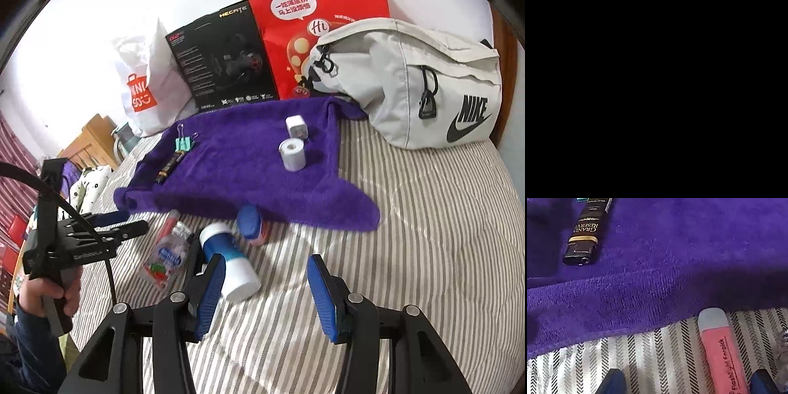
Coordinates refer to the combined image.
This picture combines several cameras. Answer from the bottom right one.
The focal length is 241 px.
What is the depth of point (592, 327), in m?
0.124
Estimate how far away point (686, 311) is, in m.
0.133
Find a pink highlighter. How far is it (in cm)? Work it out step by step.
Position in the image: (730, 384)
Edge pixels: (714, 391), (747, 383)
Size in the image = √((747 - 714)² + (391 - 383)²) = 34 px
Real size ≈ 1.7 cm
Depth = focal length × real size / size in the image = 241 × 1.7 / 34 = 12.0 cm
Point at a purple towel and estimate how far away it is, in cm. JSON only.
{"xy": [693, 235], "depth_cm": 17.5}
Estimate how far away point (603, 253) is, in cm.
16.0
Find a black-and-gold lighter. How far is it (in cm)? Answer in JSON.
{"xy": [586, 231], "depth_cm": 15.8}
